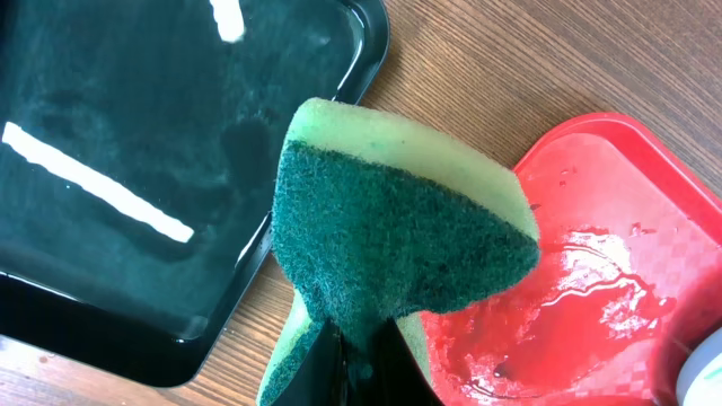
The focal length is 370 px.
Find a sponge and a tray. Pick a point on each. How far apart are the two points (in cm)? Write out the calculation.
Sponge: at (407, 231), depth ≈ 7.6 cm
Tray: at (582, 338), depth ≈ 29.6 cm
Offset in the image plane ≈ 20.0 cm
Depth offset = 29.6 - 7.6 = 22.0 cm
Total distance = √(offset in the image plane² + depth offset²) = √(20.0² + 22.0²) = 29.7 cm
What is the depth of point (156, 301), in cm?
25.6
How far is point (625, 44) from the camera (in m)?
0.215
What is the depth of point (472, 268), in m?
0.081
